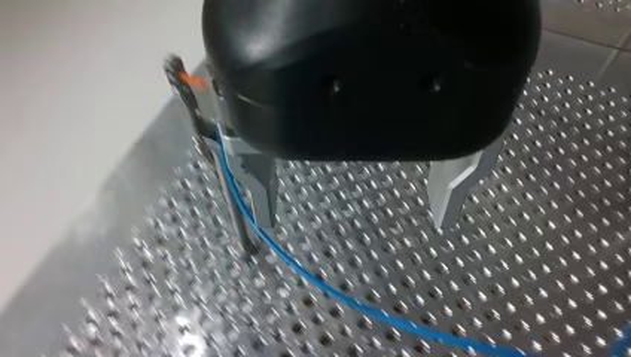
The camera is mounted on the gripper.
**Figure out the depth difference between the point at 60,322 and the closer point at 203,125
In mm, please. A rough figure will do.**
73 mm

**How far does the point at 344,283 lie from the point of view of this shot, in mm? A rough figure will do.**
325 mm

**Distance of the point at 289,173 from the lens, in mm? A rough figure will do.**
376 mm

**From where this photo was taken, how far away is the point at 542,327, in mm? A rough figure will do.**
309 mm

